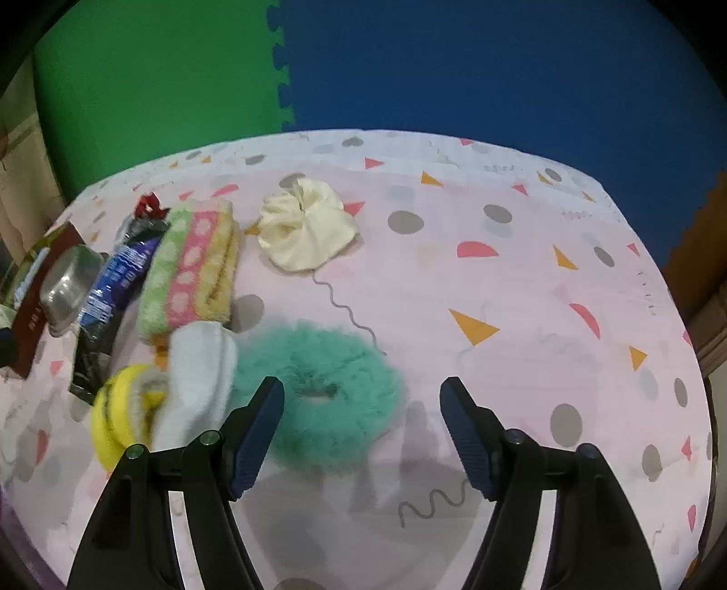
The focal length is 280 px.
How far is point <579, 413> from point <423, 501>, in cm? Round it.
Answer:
12 cm.
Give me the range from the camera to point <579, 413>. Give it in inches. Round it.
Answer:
5 in.
